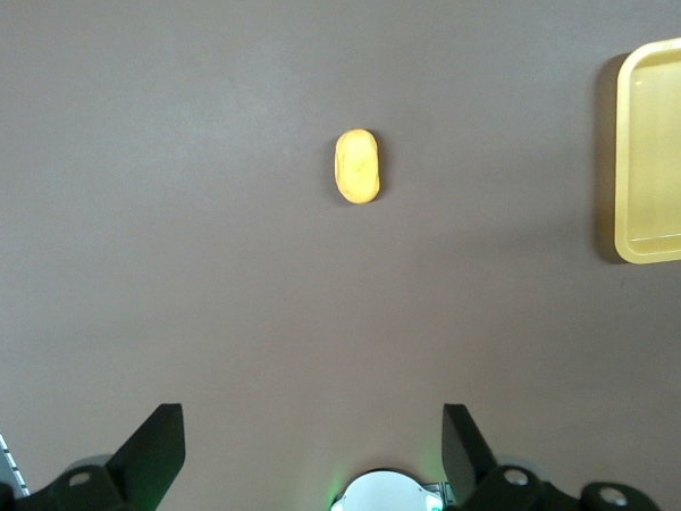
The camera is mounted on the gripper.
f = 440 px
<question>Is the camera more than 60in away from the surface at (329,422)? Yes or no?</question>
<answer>No</answer>
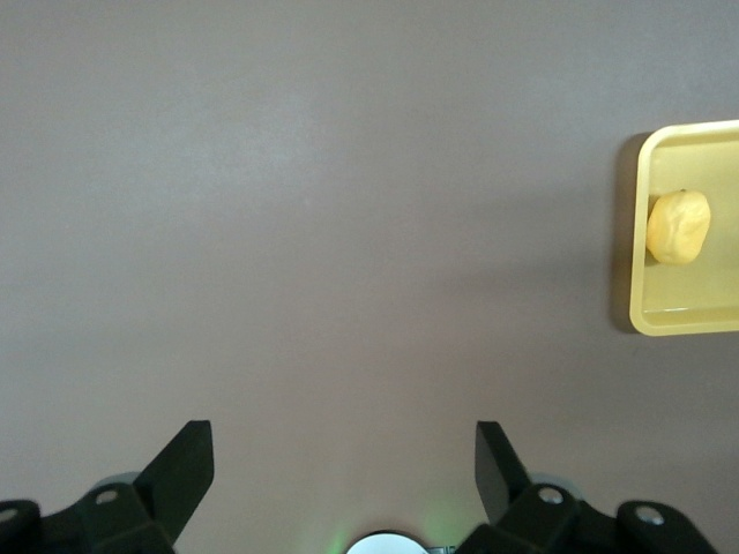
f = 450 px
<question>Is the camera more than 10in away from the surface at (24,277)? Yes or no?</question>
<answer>Yes</answer>
